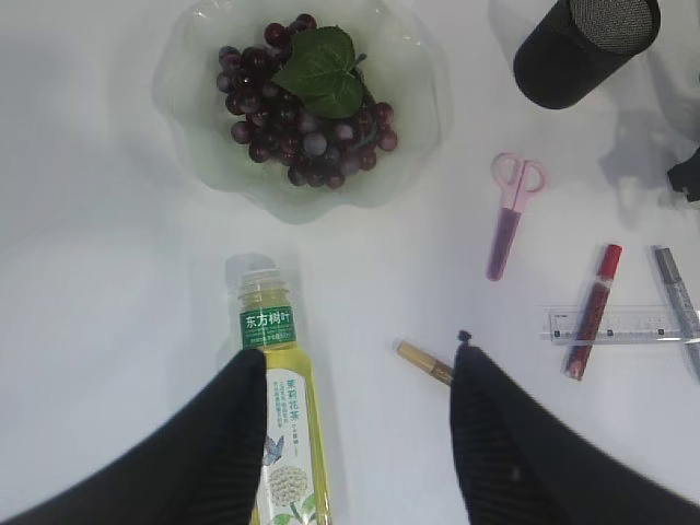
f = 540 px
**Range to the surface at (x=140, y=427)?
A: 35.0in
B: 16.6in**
B

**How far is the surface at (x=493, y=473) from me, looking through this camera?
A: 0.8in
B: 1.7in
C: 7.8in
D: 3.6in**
D

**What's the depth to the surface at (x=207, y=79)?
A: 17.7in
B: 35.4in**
A

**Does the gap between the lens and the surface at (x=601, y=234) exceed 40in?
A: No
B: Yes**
A

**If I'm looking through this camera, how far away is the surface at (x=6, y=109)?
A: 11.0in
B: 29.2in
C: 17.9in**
C

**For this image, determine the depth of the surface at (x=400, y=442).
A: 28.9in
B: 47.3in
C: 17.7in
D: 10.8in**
C

